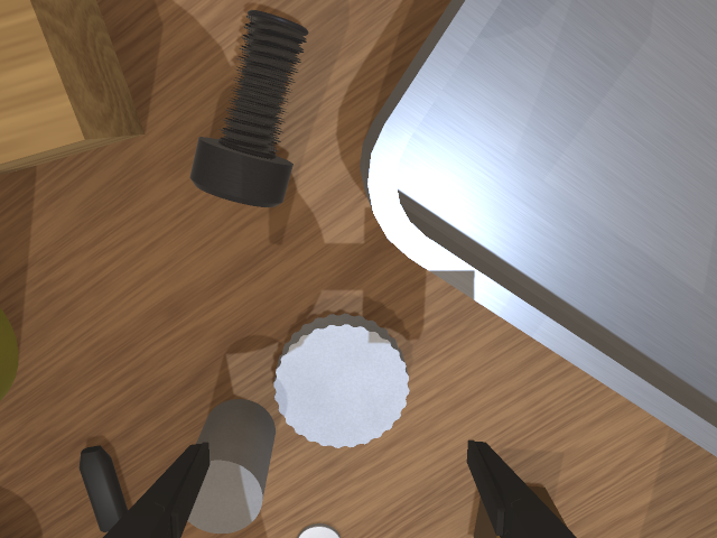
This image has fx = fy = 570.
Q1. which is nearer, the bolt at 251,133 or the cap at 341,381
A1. The closer one is the bolt.

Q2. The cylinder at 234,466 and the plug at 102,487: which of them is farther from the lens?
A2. The plug is further.

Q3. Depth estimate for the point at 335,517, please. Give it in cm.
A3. About 24.0 cm from the camera.

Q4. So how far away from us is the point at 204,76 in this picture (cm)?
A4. Around 19.3 cm.

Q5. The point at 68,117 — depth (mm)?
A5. Maybe 148 mm.

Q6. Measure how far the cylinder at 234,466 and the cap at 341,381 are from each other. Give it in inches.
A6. My estimate is 1.9 in.

